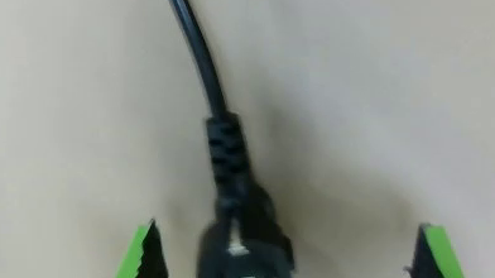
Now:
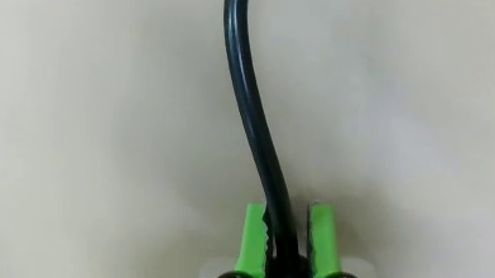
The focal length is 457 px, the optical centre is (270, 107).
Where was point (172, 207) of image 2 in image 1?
[144, 109]
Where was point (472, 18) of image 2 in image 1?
out of view
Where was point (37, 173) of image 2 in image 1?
[30, 91]
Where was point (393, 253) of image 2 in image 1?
[347, 144]
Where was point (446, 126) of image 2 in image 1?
[385, 24]
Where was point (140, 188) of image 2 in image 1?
[117, 94]
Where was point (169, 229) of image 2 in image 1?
[142, 129]
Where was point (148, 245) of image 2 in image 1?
[124, 147]
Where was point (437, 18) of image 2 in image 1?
out of view
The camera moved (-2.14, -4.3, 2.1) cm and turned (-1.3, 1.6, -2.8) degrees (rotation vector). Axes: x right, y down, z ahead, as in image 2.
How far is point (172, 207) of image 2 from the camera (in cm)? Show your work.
Same point in image 1: (144, 109)
Lens distortion: small
Corrected for the turn = (144, 109) rotated by (1.3, -1.6, 2.8) degrees = (130, 92)
Parallax in y = 92 - 207 = -115 px
Pixels from centre = 92 - 107 = -15 px
Depth = (focal length · move down - pixels from centre · move ahead) / parallax = (457 · (-4.3) - (-15) · 2.1) / (-115) = (-1965.1 - (-31.5)) / (-115) = -1933.6 / (-115) = 16.8 cm
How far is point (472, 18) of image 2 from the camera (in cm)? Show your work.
Same point in image 1: out of view, so can't triangulate
Depth ≈ 15.9 cm
